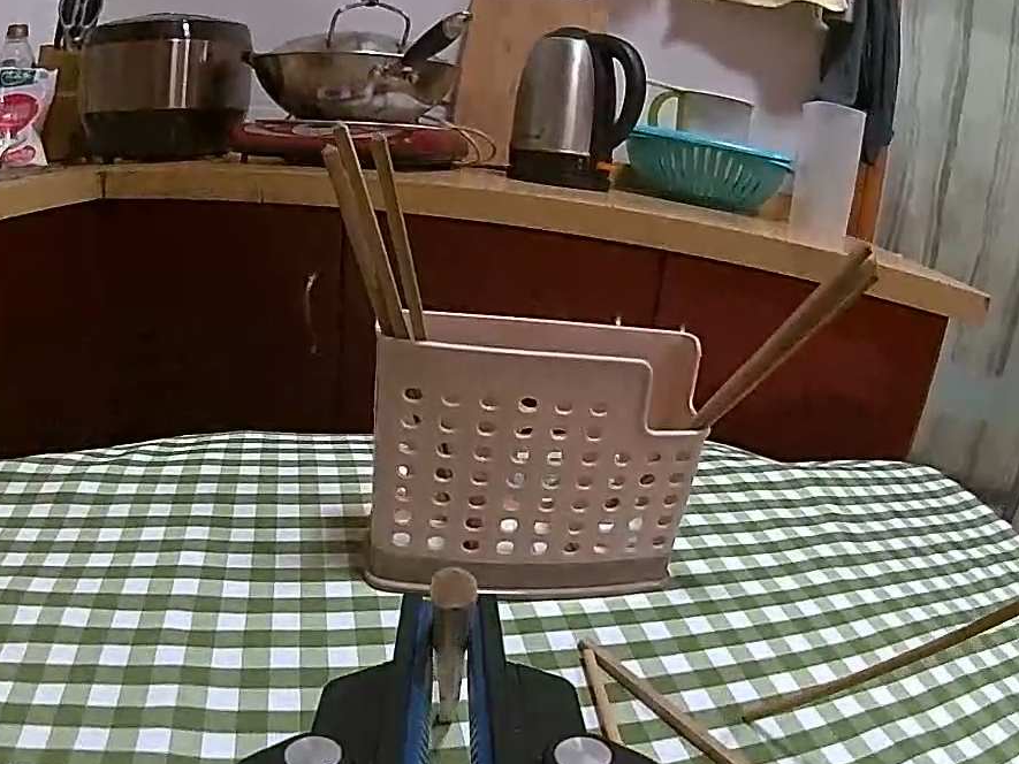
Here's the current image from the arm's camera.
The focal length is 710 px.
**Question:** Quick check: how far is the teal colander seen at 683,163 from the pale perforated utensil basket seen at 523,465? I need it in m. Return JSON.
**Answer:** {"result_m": 0.79}

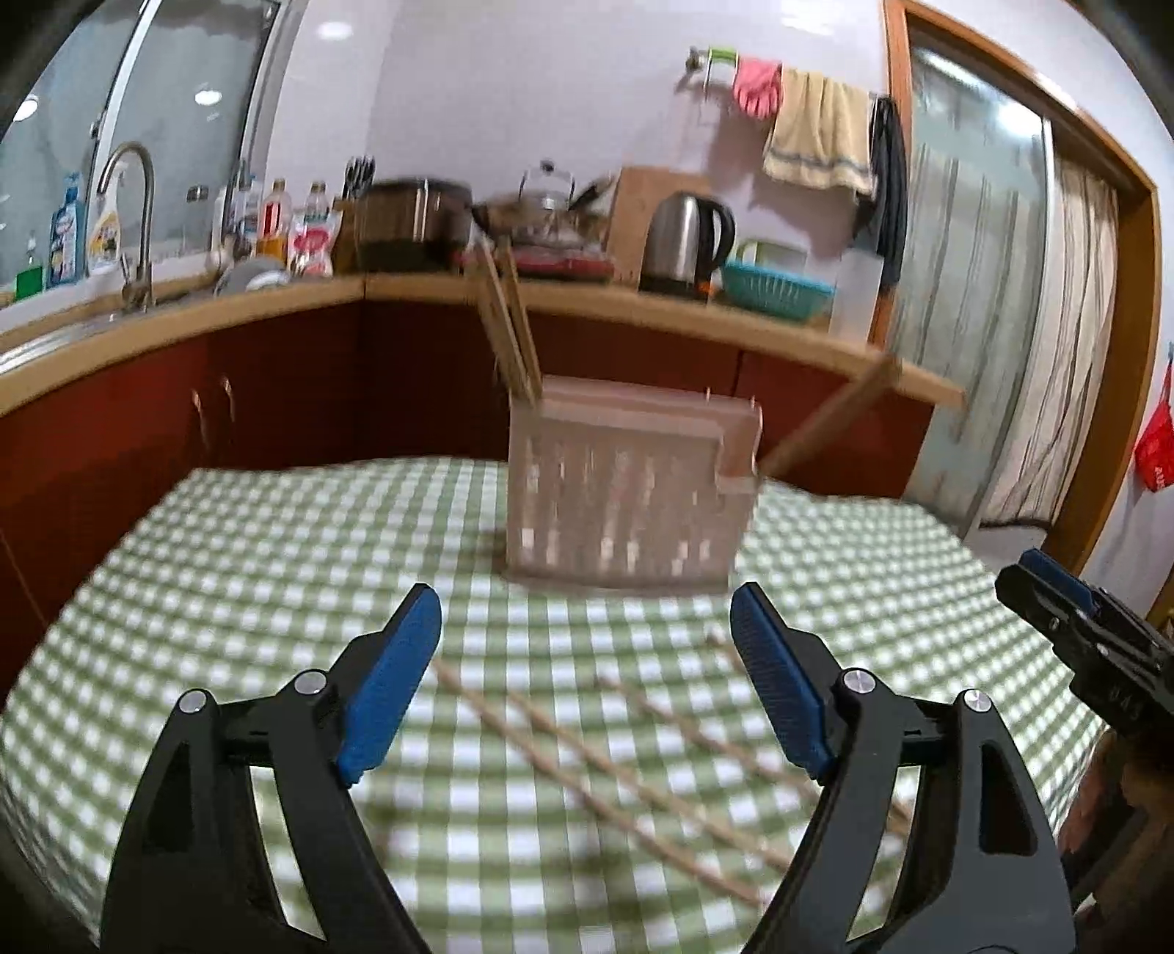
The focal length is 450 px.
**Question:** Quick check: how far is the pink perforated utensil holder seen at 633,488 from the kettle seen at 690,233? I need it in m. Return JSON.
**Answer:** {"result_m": 0.71}

